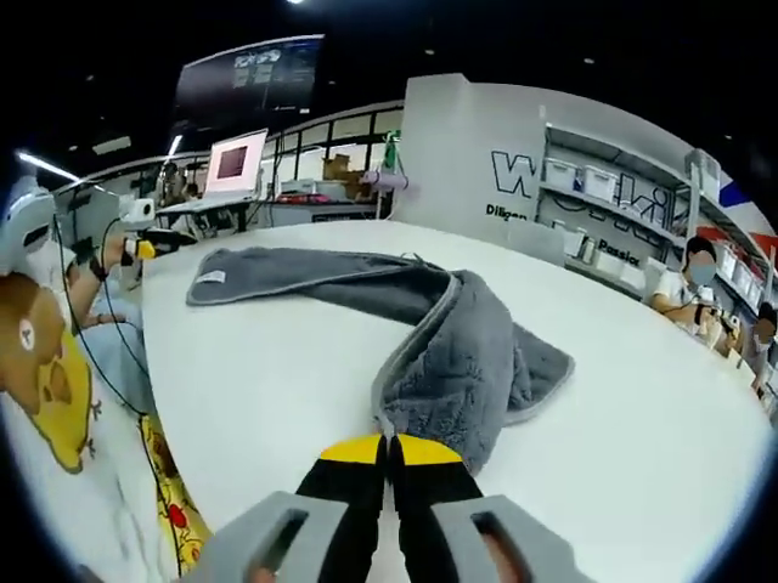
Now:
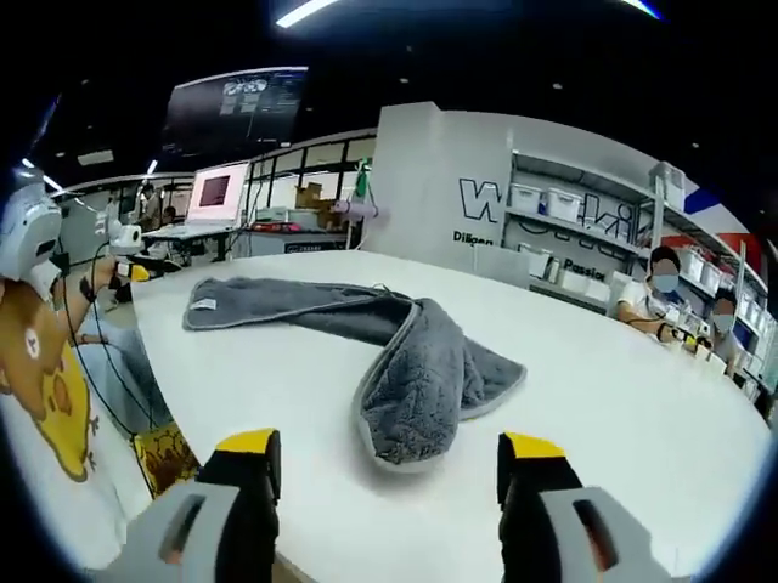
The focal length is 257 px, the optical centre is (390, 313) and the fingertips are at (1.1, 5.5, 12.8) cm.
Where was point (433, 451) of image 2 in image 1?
[472, 460]
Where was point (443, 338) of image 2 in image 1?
[490, 320]
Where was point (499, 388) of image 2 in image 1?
[545, 384]
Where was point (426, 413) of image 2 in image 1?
[468, 413]
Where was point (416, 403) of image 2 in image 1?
[457, 401]
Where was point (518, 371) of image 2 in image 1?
[565, 362]
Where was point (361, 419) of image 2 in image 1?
[382, 412]
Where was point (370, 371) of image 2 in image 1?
[395, 354]
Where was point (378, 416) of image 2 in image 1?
[406, 411]
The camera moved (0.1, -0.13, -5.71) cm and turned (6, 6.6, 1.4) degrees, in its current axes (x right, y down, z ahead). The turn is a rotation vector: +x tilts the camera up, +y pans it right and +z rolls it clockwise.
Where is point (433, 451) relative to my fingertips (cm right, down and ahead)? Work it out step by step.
Match in image 1: (472, 460)
Lens distortion: too large to triangulate
Depth: about 16.2 cm
Right of the camera: about 3.0 cm
Down from the camera: about 9.8 cm
From the fingertips = (right, down, depth) - fingertips = (3.0, 9.8, 16.2) - (1.1, 5.5, 12.8) = (1.9, 4.3, 3.4) cm
Between the fingers? no
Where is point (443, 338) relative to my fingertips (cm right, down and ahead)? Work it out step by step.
Match in image 1: (490, 320)
Lens distortion: too large to triangulate
Depth: about 27.8 cm
Right of the camera = (x - centre x) * depth / focal length = (443 - 390) * 27.8 / 257 = 5.7 cm
Down from the camera = (y - centre y) * depth / focal length = (338 - 313) * 27.8 / 257 = 2.7 cm
From the fingertips = (right, down, depth) - fingertips = (5.7, 2.7, 27.8) - (1.1, 5.5, 12.8) = (4.6, -2.8, 15.0) cm
Between the fingers? no
